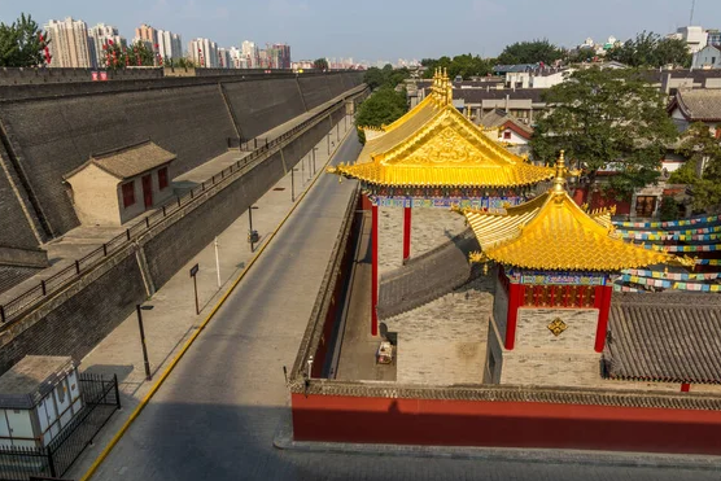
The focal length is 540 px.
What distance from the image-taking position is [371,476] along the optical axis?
1425 cm

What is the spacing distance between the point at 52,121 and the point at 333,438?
23452mm

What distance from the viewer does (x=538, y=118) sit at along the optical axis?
39.0m

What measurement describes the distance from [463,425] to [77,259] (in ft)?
55.7

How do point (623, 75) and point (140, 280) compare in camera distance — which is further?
point (623, 75)

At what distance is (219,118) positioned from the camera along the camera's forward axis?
177 ft

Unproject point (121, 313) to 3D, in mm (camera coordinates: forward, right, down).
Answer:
(23513, -10528, 3194)

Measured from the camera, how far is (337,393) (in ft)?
48.1

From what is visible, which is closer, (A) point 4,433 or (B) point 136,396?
(A) point 4,433

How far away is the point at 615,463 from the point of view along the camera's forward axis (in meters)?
14.5

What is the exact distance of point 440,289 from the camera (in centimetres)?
1670

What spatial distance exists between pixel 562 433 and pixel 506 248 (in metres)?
5.37

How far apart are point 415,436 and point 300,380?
145 inches

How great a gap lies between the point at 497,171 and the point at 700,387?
31.4 ft

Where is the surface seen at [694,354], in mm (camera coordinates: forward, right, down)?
(14845, 9199, 3144)

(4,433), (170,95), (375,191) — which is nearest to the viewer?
(4,433)

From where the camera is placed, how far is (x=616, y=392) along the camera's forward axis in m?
13.9

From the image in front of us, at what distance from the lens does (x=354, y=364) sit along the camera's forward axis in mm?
20735

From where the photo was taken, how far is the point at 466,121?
65.4ft

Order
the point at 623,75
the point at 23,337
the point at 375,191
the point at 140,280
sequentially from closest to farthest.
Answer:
the point at 23,337 < the point at 375,191 < the point at 140,280 < the point at 623,75

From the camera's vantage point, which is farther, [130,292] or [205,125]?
[205,125]

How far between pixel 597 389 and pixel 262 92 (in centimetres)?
6568

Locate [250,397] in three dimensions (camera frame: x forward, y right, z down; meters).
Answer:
(18.04, -3.69, 5.28)
